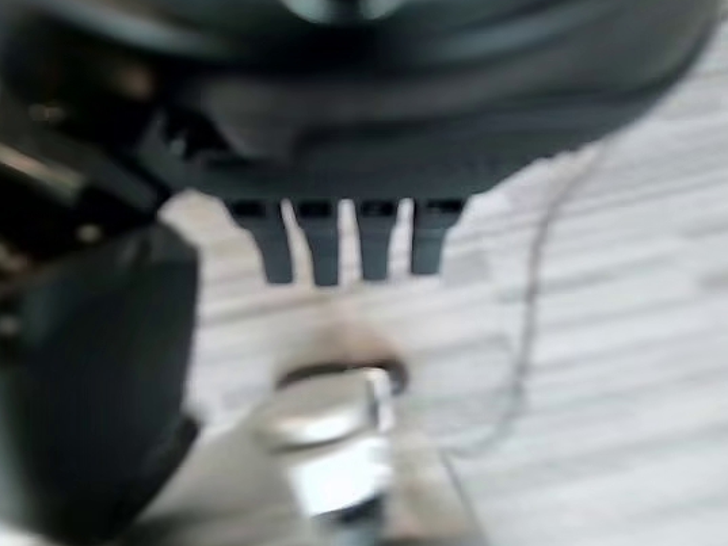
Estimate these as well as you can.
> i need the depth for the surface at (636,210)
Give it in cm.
Its depth is about 64.7 cm.
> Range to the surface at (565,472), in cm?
I'd say 64.9 cm.
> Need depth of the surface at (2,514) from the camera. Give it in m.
About 0.075 m from the camera.
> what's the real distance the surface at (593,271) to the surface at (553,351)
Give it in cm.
Straight line: 14.3 cm.
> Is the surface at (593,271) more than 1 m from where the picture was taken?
no
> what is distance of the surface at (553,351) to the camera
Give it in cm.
Looks like 64.9 cm.
